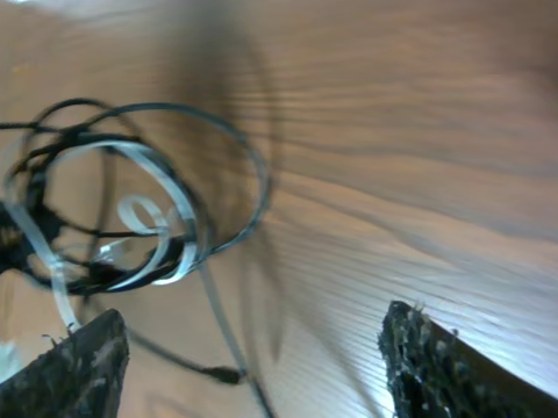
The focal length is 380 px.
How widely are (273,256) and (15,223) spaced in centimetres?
16.9

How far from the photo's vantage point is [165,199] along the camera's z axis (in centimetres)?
35.5

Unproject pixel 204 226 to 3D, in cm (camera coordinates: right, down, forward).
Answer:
(-6.3, 1.5, 31.3)

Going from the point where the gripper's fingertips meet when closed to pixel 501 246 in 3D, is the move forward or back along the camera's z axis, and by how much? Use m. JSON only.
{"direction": "forward", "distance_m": 0.075}

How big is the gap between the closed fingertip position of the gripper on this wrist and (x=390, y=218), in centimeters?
13.2

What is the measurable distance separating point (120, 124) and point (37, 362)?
411 millimetres

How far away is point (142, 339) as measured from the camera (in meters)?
0.39

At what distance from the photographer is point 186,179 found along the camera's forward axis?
1.090 feet

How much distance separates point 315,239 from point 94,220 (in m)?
0.36

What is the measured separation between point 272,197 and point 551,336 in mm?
162

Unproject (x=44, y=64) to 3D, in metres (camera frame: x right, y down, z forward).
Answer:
(-0.436, -0.270, 0.658)

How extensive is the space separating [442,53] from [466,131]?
40 millimetres

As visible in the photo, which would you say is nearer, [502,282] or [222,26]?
[502,282]

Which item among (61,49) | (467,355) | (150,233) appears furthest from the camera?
(61,49)

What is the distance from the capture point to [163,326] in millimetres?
361

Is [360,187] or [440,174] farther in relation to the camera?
[360,187]

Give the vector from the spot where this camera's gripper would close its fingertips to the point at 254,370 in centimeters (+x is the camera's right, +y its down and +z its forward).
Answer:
(-0.9, 8.3, 17.8)

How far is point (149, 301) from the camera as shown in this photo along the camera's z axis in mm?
379

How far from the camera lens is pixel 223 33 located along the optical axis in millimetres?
298

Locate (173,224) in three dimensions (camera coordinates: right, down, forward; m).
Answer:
(-0.098, 0.015, 0.344)

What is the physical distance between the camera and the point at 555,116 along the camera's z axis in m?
0.16

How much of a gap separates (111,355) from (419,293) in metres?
0.15

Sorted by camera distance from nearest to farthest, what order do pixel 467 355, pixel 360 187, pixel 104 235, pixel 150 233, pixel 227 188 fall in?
pixel 467 355 → pixel 360 187 → pixel 227 188 → pixel 150 233 → pixel 104 235

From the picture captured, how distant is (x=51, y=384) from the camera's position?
63 millimetres

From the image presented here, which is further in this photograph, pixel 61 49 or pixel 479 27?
pixel 61 49

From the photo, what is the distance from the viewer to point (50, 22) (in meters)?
0.63

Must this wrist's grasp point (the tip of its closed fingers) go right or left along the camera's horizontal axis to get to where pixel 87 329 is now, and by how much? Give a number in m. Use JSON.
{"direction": "left", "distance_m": 0.034}
